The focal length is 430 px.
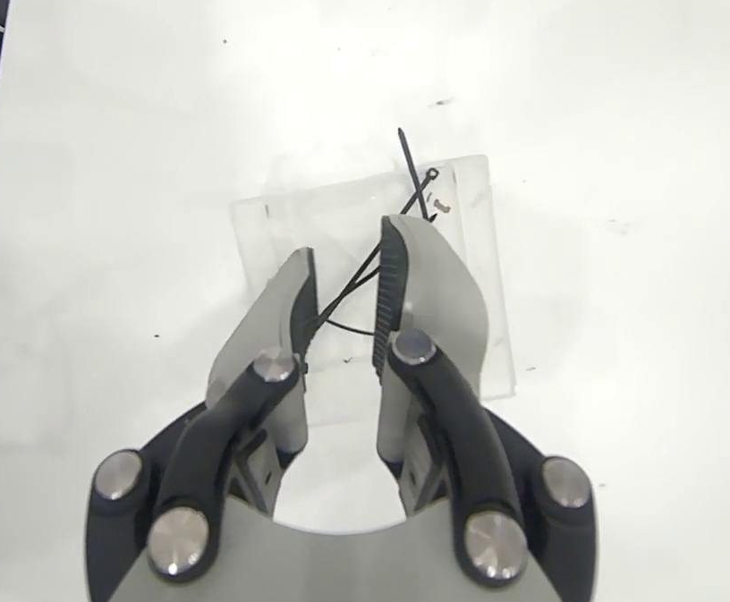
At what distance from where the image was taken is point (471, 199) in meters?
0.187

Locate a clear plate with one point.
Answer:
(326,202)

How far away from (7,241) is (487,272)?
228mm

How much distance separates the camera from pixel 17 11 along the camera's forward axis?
0.512 feet

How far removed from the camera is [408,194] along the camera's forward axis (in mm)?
185

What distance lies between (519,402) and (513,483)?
14.7 cm

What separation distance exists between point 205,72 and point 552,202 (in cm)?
16.0

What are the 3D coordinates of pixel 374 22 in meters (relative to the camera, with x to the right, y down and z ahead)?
(0.006, -0.115, 0.164)

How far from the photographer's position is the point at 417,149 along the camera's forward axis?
18.0 cm

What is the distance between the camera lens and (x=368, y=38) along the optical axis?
16.6 centimetres

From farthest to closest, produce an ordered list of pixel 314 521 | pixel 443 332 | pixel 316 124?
1. pixel 314 521
2. pixel 316 124
3. pixel 443 332

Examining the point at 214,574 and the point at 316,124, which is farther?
the point at 316,124

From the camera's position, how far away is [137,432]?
21.6 centimetres

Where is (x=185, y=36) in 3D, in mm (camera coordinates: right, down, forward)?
(-74, -112, 162)

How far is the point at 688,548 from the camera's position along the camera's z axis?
24.0 cm

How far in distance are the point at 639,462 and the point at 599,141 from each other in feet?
0.512

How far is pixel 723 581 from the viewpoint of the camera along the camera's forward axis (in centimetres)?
24.7

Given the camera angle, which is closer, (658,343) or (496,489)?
(496,489)
